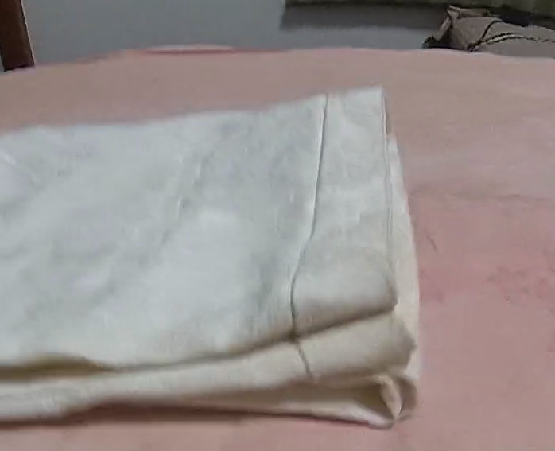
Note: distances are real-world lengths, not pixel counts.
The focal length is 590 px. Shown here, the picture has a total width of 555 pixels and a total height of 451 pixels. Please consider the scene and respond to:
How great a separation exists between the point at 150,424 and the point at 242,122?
0.701 feet

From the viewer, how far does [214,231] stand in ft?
0.91

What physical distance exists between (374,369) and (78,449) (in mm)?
113

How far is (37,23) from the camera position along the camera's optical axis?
1.54 metres

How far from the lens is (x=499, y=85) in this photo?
633 mm

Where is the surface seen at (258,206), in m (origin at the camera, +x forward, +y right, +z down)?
(0.292, -0.009, -0.009)

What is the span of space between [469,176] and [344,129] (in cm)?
14.5

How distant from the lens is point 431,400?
0.22m

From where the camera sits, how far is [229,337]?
0.21 m

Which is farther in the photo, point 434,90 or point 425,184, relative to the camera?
point 434,90

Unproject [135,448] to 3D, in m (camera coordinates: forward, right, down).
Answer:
(0.200, -0.052, 0.080)

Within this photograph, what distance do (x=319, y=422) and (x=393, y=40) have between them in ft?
4.48

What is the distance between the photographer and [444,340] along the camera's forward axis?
0.26 metres

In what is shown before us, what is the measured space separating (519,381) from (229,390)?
4.79 inches

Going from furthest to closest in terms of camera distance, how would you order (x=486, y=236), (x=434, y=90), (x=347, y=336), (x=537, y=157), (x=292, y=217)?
(x=434, y=90)
(x=537, y=157)
(x=486, y=236)
(x=292, y=217)
(x=347, y=336)

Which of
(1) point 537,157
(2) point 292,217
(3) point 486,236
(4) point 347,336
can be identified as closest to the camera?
(4) point 347,336

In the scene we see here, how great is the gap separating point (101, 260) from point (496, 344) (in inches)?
7.23

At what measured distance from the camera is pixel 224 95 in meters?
0.62

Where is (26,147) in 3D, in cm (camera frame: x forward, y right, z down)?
(36.2, -16.0, -5.6)

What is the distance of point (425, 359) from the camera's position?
0.24 metres

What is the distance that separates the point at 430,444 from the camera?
20.2 centimetres

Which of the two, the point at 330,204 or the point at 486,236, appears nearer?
the point at 330,204

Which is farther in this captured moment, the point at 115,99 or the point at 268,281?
the point at 115,99
